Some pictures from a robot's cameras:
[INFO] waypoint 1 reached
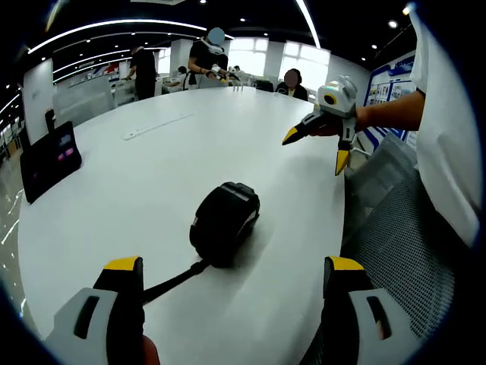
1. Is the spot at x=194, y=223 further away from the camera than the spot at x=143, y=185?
No
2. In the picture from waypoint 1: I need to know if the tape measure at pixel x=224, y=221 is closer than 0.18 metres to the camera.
Yes
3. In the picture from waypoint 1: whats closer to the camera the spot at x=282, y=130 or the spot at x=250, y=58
spot at x=282, y=130
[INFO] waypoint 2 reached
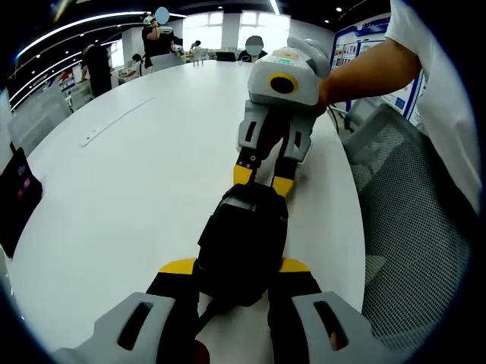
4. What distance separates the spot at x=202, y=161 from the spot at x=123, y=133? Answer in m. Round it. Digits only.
0.23
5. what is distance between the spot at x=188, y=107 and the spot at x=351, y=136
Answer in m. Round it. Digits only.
0.41
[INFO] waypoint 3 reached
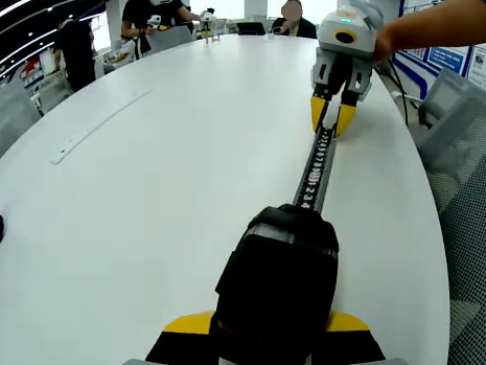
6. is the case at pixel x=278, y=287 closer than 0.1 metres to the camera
Yes
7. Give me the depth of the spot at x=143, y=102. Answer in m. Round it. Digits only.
0.44
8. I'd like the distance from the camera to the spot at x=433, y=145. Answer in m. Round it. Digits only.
0.25
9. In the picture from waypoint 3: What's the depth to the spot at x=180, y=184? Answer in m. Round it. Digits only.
0.23
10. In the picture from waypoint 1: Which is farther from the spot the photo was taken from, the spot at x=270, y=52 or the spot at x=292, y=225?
spot at x=270, y=52
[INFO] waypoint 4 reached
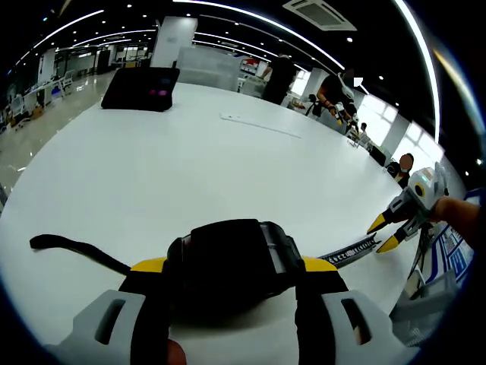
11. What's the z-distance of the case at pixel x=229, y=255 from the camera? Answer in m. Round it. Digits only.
0.07
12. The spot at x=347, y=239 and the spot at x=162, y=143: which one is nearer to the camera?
spot at x=347, y=239
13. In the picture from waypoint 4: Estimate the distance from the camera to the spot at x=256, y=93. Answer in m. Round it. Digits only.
2.62
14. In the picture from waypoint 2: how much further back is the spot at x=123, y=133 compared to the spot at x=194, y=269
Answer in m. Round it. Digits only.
0.20
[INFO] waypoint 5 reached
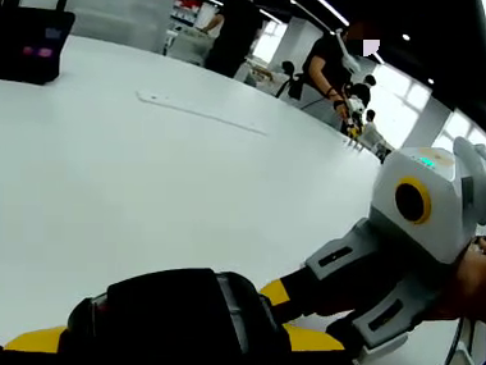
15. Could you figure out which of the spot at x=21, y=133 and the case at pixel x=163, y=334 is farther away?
spot at x=21, y=133
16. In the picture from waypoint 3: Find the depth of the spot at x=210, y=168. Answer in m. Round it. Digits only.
0.25
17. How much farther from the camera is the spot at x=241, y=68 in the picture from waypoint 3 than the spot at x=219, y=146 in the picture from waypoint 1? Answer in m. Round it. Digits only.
0.18
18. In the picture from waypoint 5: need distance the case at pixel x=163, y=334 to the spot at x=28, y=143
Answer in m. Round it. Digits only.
0.25
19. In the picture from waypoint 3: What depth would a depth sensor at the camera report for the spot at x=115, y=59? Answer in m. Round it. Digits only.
2.40
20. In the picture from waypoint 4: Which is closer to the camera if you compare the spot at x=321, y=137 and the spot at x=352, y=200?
spot at x=352, y=200
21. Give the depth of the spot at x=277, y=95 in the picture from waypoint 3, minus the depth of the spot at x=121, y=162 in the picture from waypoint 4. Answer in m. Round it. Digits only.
0.21
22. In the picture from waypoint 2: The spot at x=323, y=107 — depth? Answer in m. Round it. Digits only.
0.19
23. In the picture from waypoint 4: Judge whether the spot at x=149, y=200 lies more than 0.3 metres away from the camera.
No
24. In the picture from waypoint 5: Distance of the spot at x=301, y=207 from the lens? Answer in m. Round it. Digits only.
0.39
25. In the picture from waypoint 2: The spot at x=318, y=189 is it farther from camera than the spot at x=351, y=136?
No
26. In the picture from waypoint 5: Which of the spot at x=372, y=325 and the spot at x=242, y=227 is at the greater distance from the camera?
spot at x=242, y=227
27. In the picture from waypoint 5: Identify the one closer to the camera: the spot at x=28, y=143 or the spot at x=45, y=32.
spot at x=28, y=143
